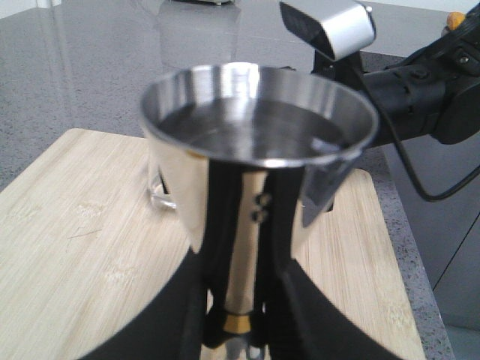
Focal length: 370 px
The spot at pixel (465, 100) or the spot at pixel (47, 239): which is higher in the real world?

It's the spot at pixel (465, 100).

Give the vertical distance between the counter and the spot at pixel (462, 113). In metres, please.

Its height is 0.094 m.

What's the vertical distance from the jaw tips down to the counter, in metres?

I'd estimate 0.107 m.

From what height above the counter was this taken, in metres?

The camera is at 0.199 m.

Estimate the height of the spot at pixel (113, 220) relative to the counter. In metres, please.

Its height is 0.018 m.

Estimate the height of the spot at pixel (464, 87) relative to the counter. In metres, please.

Its height is 0.114 m.

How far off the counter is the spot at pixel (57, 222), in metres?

Its height is 0.017 m.

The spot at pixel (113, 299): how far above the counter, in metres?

It's 0.017 m up.

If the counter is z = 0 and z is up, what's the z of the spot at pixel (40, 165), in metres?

It's 0.018 m up.

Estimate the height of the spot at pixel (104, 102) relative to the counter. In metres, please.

It's 0.000 m up.

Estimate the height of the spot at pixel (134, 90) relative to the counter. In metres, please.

It's 0.000 m up.

